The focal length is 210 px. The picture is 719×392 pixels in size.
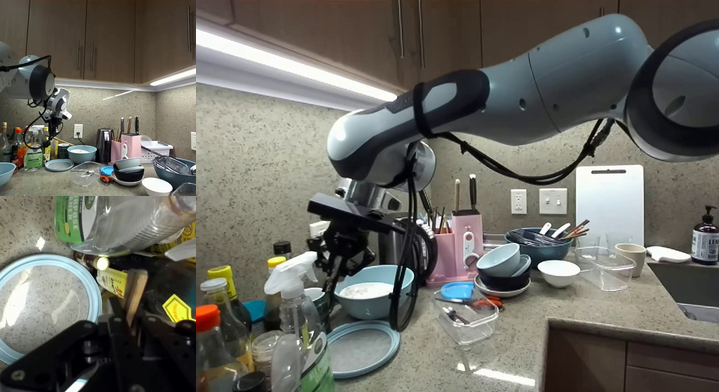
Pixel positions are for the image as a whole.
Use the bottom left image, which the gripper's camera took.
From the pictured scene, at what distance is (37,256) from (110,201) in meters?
0.146

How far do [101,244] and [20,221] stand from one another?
0.451 ft

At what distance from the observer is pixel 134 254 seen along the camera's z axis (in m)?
0.270

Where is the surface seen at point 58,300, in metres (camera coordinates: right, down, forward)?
(-0.064, 0.011, 0.341)

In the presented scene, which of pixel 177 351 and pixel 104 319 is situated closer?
pixel 177 351

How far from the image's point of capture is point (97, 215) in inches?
7.41

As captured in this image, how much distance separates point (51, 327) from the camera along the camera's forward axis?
348 millimetres

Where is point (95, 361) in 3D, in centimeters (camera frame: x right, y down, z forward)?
(-0.2, 4.0, 12.6)

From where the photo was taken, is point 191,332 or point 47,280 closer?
point 191,332

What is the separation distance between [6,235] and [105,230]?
0.154m

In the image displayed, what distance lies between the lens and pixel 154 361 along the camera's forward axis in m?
0.099

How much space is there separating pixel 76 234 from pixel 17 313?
161 millimetres

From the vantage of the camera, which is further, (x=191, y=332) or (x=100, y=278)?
(x=100, y=278)

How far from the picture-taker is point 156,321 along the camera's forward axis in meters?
0.133

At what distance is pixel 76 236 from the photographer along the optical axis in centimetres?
23.1

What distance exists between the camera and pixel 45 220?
0.298 meters

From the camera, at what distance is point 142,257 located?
0.259 metres
